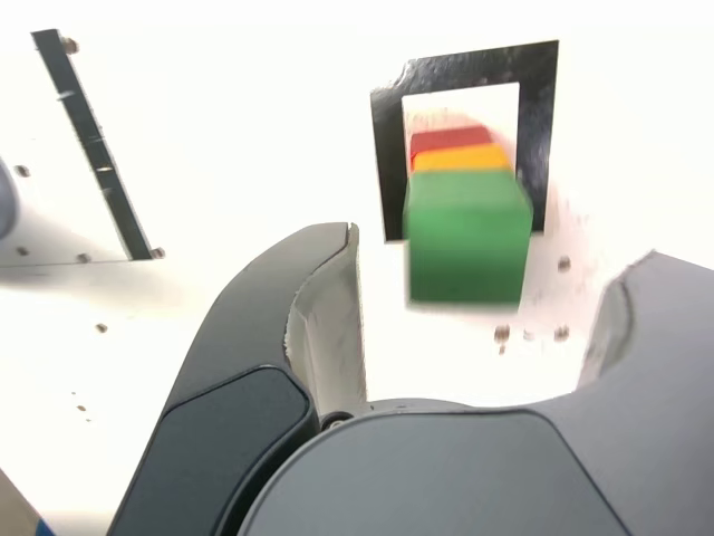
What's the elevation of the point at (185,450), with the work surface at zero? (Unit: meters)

0.218

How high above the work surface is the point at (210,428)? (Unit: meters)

0.214

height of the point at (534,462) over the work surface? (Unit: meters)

0.219

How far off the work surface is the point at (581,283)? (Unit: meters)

0.000

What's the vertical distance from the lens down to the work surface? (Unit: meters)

0.255

